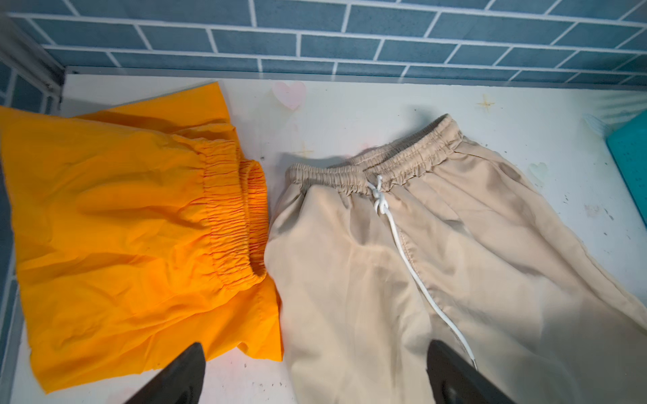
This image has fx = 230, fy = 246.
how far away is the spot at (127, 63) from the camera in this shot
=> ~344 mm
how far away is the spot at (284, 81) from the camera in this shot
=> ~358 mm
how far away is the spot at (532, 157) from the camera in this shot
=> ~391 mm
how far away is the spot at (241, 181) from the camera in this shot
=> ~265 mm
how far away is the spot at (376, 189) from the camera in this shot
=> ~312 mm
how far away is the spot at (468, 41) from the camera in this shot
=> ~349 mm
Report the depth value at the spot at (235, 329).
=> ~252 mm
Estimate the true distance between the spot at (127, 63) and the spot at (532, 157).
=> ~672 mm
